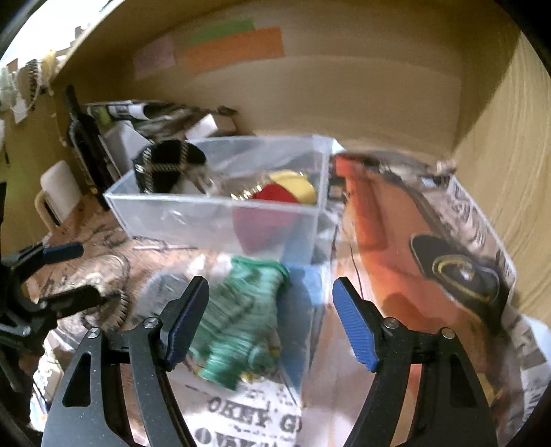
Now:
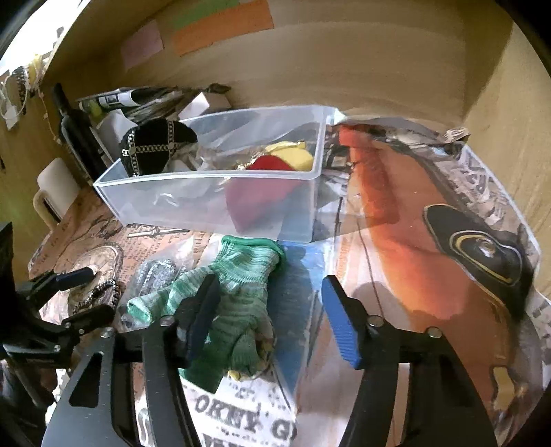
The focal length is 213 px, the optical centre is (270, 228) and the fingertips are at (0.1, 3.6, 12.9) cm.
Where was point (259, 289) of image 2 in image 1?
[269, 304]
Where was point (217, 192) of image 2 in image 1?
[224, 214]
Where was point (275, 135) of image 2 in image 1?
[278, 161]
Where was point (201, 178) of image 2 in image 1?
[212, 202]
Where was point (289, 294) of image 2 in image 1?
[292, 309]
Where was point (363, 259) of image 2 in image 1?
[355, 281]
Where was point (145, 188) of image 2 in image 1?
[155, 204]
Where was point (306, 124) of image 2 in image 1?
[307, 153]
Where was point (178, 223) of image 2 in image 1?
[186, 240]
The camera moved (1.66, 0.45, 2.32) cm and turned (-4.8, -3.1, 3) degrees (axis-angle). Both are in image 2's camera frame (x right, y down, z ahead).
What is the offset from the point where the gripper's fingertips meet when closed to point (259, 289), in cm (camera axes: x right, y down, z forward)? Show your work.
Same point in image 1: (269, 304)
Lens distortion: small
Corrected for the turn = (269, 304) rotated by (4.8, 3.1, -3) degrees = (284, 284)
Parallax in x = 284 - 259 = 25 px
Pixels from centre = 284 - 270 = 14 px
Depth = (focal length * move right - pixels from centre * move ahead) / parallax = (213 * 1.66 - 14 * 2.32) / 25 = (353.58 - 32.48) / 25 = 321.1 / 25 = 12.8 cm
Right of the camera = (x - centre x) * depth / focal length = (259 - 270) * 12.8 / 213 = -0.7 cm
Down from the camera = (y - centre y) * depth / focal length = (289 - 228) * 12.8 / 213 = 3.7 cm
Offset = (right, down, depth) - fingertips = (-0.7, 3.7, 12.8) - (0.1, 3.6, 12.9) = (-0.8, 0.1, -0.1) cm
Is that point where the fingertips would close? yes
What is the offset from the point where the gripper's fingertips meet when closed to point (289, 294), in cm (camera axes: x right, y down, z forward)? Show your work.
Same point in image 1: (292, 309)
Lens distortion: small
Corrected for the turn = (292, 309) rotated by (4.8, 3.1, -3) degrees = (307, 288)
Parallax in x = 307 - 289 = 18 px
Pixels from centre = 307 - 270 = 37 px
Depth = (focal length * move right - pixels from centre * move ahead) / parallax = (213 * 1.66 - 37 * 2.32) / 18 = (353.58 - 85.84) / 18 = 267.74 / 18 = 14.9 cm
Right of the camera: about 1.4 cm
Down from the camera: about 4.8 cm
Offset = (right, down, depth) - fingertips = (1.4, 4.8, 14.9) - (0.1, 3.6, 12.9) = (1.3, 1.2, 2.0) cm
Is that point where the fingertips would close? no
